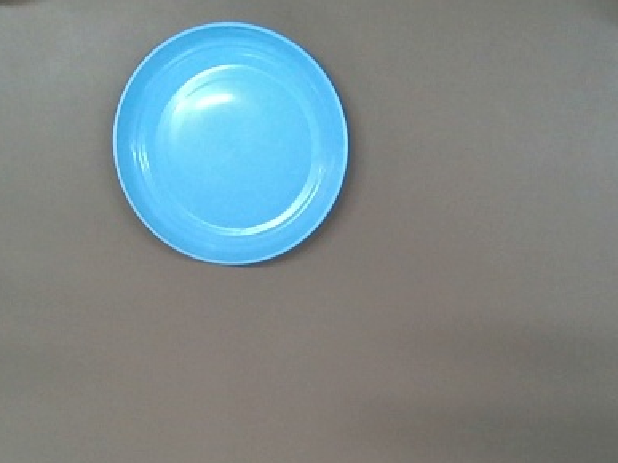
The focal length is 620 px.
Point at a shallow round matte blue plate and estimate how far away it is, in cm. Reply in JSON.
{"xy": [230, 149], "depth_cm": 54.1}
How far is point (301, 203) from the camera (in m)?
0.55
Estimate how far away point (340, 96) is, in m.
0.53
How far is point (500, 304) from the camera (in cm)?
56.6
